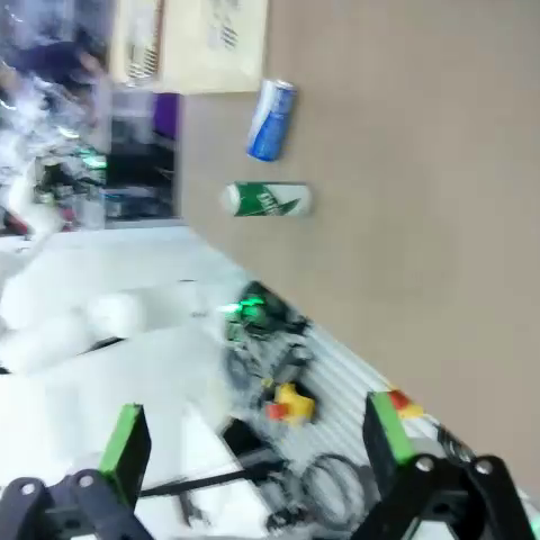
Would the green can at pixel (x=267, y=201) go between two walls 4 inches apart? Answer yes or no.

Yes

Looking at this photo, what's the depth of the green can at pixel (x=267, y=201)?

0.578 metres

